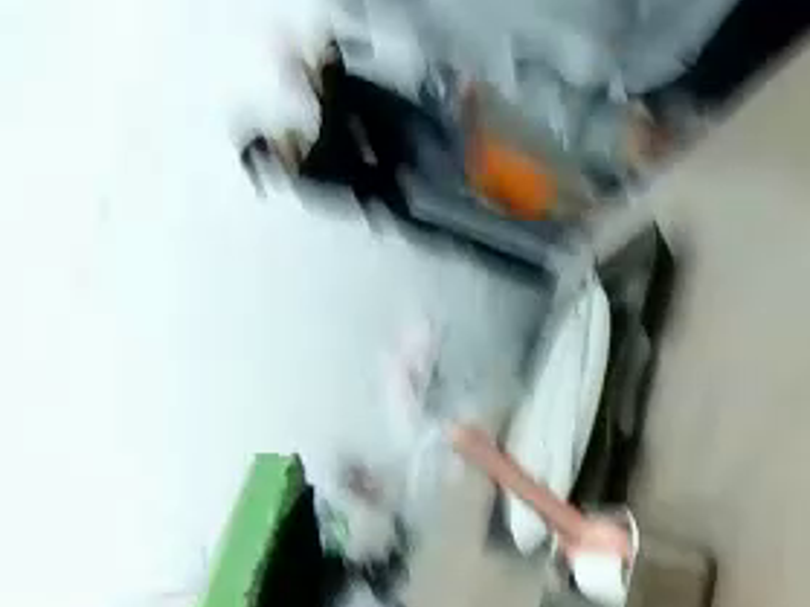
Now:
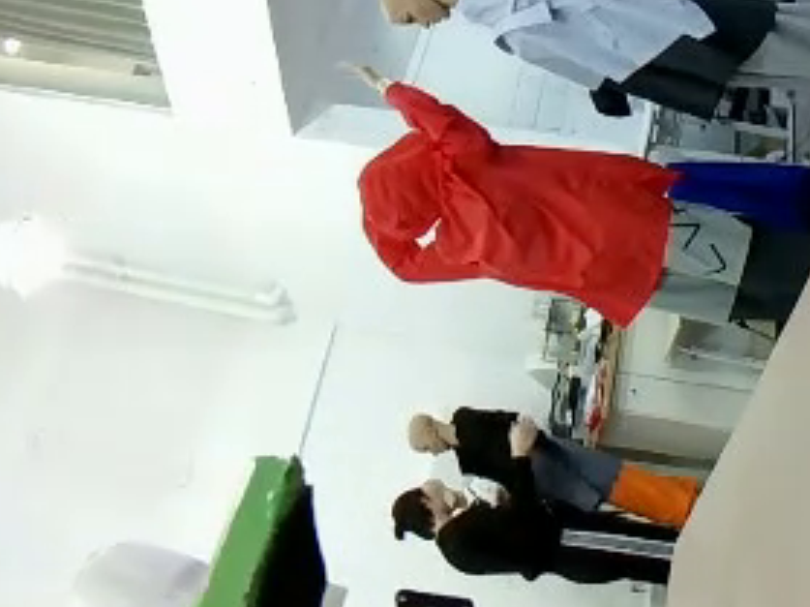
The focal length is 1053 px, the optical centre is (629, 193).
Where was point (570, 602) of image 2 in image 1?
[405, 272]
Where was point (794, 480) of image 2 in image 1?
[763, 252]
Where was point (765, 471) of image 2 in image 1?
[720, 228]
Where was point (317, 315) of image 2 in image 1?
out of view
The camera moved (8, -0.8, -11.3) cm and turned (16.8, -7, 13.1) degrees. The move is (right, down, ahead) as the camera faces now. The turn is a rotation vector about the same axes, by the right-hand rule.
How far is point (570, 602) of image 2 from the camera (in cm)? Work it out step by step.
Match in image 1: (405, 272)
Lens distortion: too large to triangulate
Depth ≈ 465.3 cm
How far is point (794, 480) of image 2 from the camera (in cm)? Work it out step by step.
Match in image 1: (763, 252)
Lens distortion: too large to triangulate
Depth ≈ 76.4 cm
